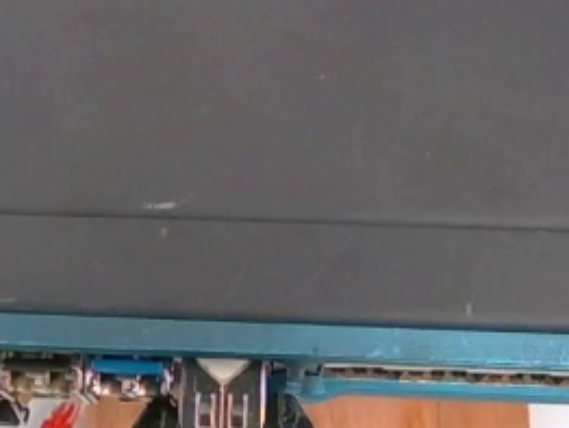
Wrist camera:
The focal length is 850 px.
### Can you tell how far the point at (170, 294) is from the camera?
Around 12.5 cm

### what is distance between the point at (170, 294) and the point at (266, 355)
Around 1.7 cm

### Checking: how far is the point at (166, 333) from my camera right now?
Around 12.4 cm

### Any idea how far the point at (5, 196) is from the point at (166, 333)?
Around 3.4 cm

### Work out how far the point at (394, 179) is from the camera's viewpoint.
Around 13.2 cm

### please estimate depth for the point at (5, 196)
Around 13.1 cm

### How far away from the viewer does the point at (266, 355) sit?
Around 12.5 cm

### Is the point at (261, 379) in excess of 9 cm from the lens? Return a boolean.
True

